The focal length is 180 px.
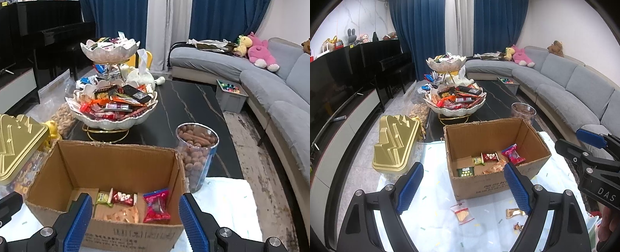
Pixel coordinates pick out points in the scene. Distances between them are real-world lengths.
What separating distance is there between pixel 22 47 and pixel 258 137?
231.1 cm

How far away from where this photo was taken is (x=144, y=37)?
232.8 cm

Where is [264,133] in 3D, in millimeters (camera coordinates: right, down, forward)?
(857, 35, 1228)

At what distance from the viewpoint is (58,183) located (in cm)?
31.0

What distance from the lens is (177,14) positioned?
218.1 cm

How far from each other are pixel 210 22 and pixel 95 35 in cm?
163.9

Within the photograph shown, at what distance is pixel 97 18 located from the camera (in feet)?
7.14

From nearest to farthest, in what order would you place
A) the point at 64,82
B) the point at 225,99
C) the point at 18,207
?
the point at 18,207 < the point at 64,82 < the point at 225,99

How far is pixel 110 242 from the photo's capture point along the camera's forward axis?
0.24 m

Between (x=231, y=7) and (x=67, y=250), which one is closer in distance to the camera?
(x=67, y=250)

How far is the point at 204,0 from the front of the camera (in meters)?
2.00

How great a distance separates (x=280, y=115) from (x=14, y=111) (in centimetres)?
202.3

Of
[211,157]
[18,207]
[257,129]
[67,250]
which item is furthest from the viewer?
[257,129]

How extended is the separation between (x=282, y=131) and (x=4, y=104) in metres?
1.99

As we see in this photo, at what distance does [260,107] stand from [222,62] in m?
0.67

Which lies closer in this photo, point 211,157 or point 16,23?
point 211,157

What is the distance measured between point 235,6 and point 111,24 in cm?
176.4

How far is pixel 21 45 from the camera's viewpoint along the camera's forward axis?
1.28 metres

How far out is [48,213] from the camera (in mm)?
198

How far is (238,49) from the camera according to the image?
2019mm

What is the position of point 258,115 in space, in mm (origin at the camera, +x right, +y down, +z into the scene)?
(853, -112, 1326)

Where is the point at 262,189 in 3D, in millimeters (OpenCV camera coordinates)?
(670, 360, 927)

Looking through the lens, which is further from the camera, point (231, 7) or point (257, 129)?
point (231, 7)
